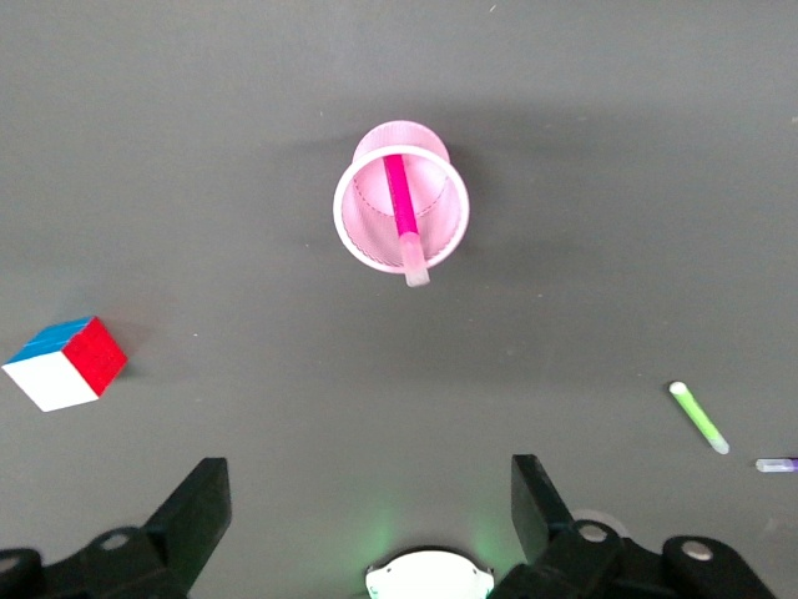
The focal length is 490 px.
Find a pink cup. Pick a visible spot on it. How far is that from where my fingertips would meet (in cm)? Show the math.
Where the fingertips would meet: at (372, 487), depth ≈ 16.4 cm
Pink cup: at (367, 221), depth ≈ 38.8 cm
Ahead = object depth - fingertip depth = 38.8 - 16.4 = 22.4 cm
Right of the fingertips ≈ -1.8 cm
Down from the fingertips ≈ -12.9 cm
Total distance = sqrt(ahead^2 + right^2 + down^2) = sqrt(22.4^2 + (-1.8)^2 + (-12.9)^2) = 25.9 cm
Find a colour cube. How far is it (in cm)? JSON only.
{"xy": [70, 362], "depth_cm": 43.6}
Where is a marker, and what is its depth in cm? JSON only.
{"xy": [680, 392], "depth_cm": 52.0}
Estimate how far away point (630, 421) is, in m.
0.56
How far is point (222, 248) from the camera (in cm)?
44.3
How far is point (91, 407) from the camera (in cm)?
54.6
